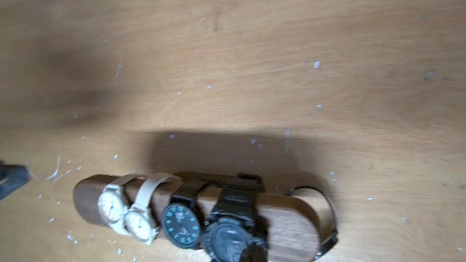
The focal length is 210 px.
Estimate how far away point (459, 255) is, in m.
0.194
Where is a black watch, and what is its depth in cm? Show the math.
Pixel: (233, 229)
Edges: (206, 225), (260, 224)
Size in pixels = √((260 - 206)² + (225 - 224)²) = 54 px
Physical size ≈ 4.1 cm
Distance from the camera = focal length · physical size / size in pixels = 210 · 4.1 / 54 = 15.9 cm
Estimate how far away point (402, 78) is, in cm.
21.5
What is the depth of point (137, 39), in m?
0.316
